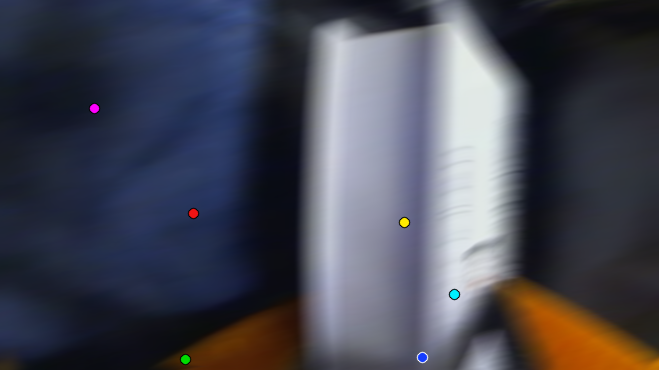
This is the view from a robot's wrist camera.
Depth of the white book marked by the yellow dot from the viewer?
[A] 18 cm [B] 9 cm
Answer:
B
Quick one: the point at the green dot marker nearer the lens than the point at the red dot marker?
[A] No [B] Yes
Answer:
B
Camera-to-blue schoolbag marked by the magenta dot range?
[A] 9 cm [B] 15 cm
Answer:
A
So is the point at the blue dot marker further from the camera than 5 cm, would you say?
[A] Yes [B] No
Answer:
A
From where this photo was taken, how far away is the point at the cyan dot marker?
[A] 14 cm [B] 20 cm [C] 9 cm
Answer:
C
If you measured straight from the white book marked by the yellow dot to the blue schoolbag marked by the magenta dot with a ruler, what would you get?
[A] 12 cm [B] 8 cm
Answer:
B
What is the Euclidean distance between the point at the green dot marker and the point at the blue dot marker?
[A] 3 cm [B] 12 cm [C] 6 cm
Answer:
C
